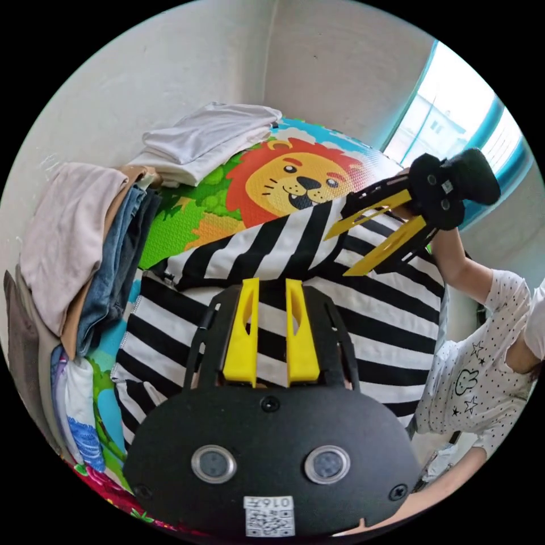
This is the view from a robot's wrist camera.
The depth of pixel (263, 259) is 26.9 centimeters.
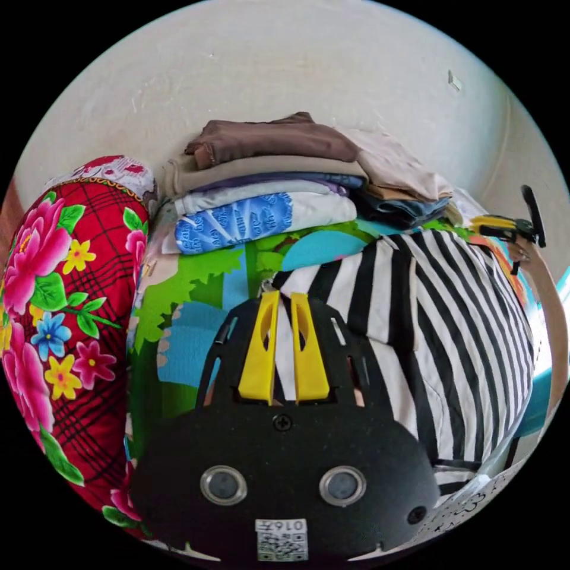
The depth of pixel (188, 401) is 17.1 centimeters.
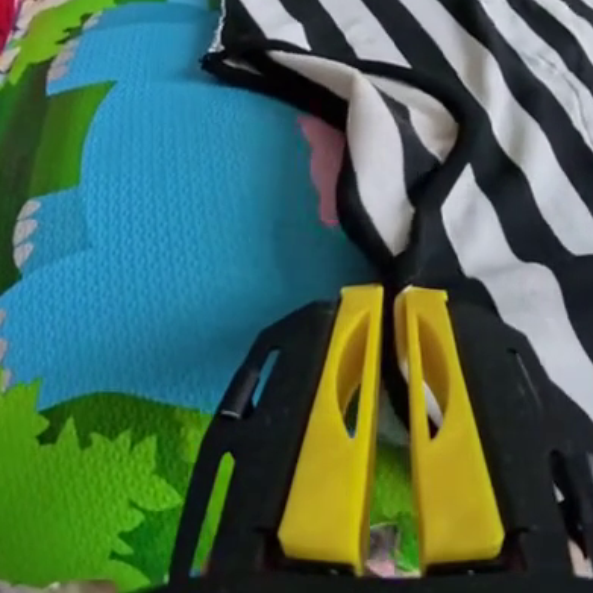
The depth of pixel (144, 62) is 33.2 centimeters.
